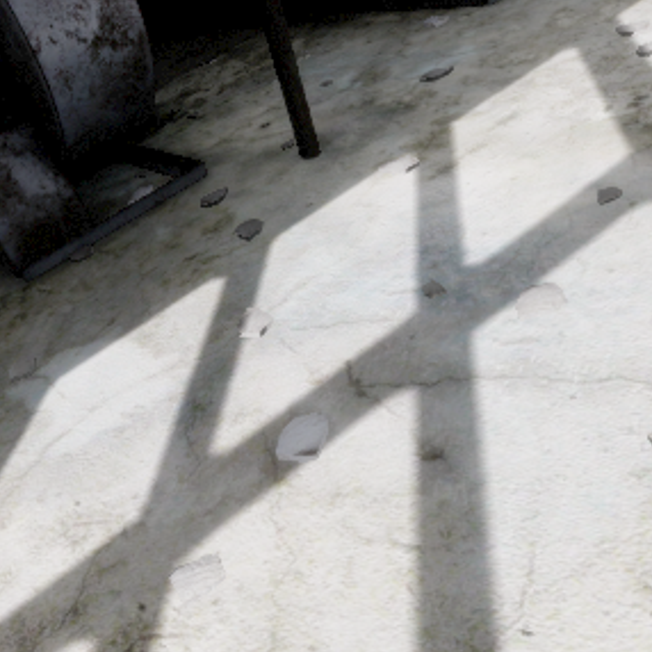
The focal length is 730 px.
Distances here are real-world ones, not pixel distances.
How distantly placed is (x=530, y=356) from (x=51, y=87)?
2760 millimetres

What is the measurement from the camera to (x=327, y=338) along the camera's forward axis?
2.90 metres

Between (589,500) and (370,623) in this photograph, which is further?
(589,500)

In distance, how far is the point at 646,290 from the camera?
2.68 metres

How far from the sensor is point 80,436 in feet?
9.05

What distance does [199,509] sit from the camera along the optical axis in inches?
90.8

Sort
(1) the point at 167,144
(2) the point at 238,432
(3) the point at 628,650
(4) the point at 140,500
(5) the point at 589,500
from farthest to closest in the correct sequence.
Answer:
(1) the point at 167,144 → (2) the point at 238,432 → (4) the point at 140,500 → (5) the point at 589,500 → (3) the point at 628,650

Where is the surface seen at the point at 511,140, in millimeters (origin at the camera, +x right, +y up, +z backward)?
(874, 918, -3878)

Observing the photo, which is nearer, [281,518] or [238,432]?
[281,518]

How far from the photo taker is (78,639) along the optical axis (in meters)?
1.99

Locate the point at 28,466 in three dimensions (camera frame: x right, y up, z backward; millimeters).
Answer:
(-1172, -550, -2685)

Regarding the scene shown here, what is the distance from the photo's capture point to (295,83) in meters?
4.14

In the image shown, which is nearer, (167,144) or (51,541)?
(51,541)

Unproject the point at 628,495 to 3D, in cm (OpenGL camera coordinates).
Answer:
(75, -44, -203)

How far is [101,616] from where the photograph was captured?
6.70 ft

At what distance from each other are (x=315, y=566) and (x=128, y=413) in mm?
1123

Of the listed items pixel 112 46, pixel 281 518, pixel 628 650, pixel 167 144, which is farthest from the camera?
pixel 167 144

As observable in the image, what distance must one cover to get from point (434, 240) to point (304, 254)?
595mm

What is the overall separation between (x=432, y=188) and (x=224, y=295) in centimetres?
114

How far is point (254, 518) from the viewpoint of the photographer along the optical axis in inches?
87.7

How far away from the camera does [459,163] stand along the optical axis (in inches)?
151

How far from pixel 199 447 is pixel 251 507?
38 centimetres

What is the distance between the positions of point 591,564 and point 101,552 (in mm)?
1400
